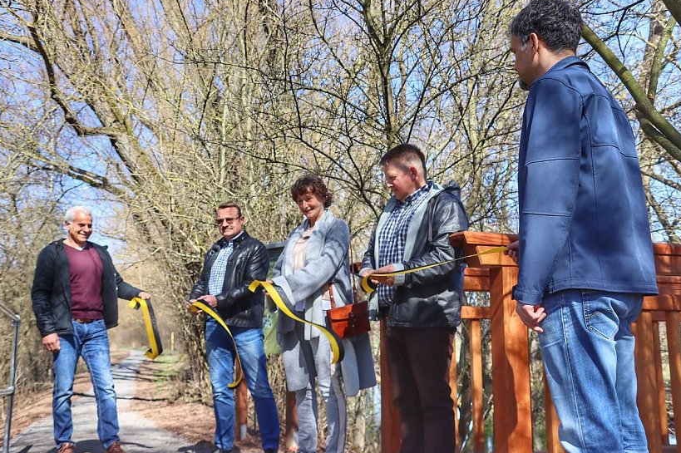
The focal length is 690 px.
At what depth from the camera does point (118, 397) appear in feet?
37.3

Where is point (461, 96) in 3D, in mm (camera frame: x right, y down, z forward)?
(1250, -1335, 7080)

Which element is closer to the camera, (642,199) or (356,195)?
(642,199)

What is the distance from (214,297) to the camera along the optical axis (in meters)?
4.89

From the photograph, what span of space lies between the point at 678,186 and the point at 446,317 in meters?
8.35

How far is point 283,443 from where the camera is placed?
642cm

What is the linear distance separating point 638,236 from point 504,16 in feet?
17.0

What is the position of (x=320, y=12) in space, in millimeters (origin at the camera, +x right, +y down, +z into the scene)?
(-196, -2106, 6749)

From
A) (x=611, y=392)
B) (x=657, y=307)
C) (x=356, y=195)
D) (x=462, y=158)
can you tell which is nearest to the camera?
(x=611, y=392)

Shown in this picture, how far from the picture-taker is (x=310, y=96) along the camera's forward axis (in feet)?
25.1

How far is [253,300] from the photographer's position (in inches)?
197

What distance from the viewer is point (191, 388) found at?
1030 centimetres

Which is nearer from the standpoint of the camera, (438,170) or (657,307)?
(657,307)

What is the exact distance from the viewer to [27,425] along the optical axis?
7718 mm

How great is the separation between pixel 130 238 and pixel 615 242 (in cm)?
842

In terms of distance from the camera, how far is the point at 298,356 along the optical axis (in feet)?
14.1

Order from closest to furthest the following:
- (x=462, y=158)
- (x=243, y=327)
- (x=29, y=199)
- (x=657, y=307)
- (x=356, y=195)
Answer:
1. (x=657, y=307)
2. (x=243, y=327)
3. (x=462, y=158)
4. (x=356, y=195)
5. (x=29, y=199)

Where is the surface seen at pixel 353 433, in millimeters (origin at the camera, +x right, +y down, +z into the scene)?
(197, 3068, 10203)

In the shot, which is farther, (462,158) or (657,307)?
(462,158)

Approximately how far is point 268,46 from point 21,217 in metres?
4.93

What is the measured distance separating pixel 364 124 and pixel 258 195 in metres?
2.15

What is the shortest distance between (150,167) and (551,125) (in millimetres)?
7874

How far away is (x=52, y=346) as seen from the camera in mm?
4915
